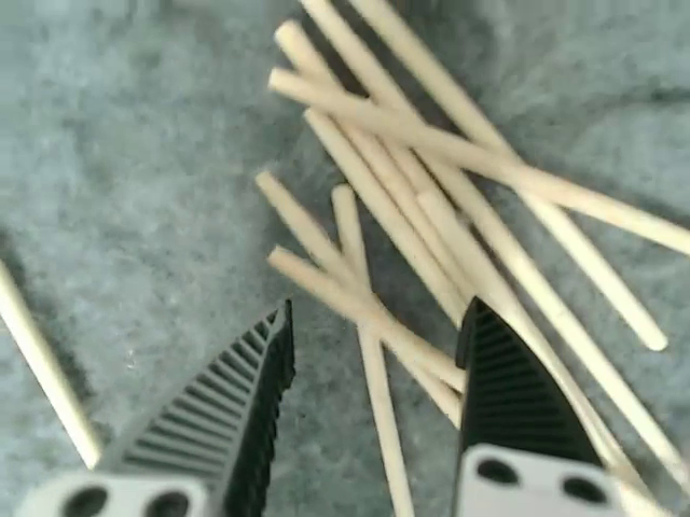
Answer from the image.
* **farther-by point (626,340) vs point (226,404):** 1.8 inches
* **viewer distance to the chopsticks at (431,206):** 4.7 inches
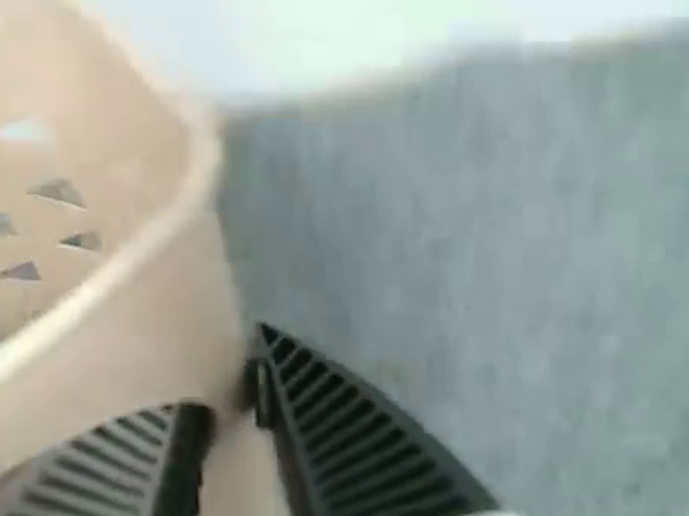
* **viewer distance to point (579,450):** 10.5 inches
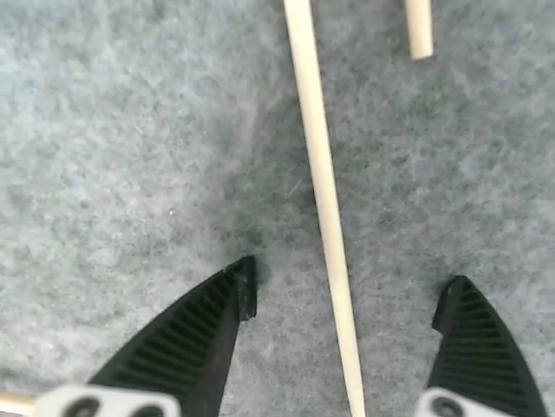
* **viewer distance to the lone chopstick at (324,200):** 4.1 inches
